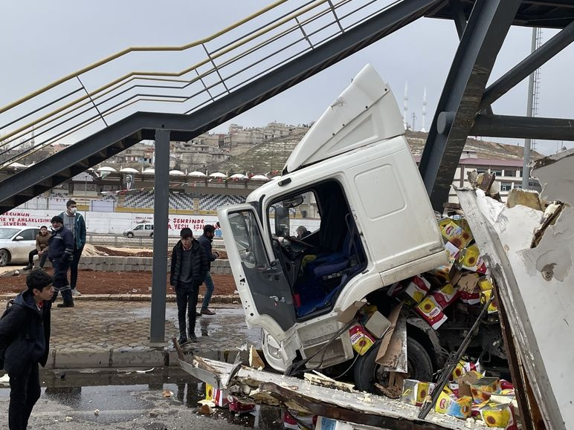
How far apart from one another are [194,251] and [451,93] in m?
4.19

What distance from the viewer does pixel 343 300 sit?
503 cm

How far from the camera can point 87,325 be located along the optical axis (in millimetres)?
9616

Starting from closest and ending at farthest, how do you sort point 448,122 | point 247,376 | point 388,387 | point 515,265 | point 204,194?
point 515,265, point 247,376, point 388,387, point 448,122, point 204,194

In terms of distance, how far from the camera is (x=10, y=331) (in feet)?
15.3

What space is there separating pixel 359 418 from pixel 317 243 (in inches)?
119

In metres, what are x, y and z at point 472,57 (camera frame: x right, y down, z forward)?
(2.23, -1.89, 7.17)

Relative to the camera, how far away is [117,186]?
40668mm

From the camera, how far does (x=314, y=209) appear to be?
6.17 metres

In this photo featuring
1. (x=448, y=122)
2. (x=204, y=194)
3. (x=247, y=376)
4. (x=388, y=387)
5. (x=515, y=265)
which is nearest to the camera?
(x=515, y=265)

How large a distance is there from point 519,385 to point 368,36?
667 cm

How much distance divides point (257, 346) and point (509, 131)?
4.94m

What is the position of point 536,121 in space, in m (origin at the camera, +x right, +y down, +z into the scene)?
(3.58, -1.34, 8.53)

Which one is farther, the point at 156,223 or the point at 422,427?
the point at 156,223

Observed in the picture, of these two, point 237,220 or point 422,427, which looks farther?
point 237,220

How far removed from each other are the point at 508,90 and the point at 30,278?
19.6 feet

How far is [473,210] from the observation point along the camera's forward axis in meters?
3.52

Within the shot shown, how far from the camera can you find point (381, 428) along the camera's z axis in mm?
3622

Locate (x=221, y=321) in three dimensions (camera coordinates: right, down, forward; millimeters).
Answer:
(-1156, 1900, 10682)

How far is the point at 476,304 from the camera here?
5.51 meters

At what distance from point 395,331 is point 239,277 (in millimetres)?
1438

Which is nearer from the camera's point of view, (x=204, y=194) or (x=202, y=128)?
(x=202, y=128)

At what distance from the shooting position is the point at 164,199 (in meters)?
8.70
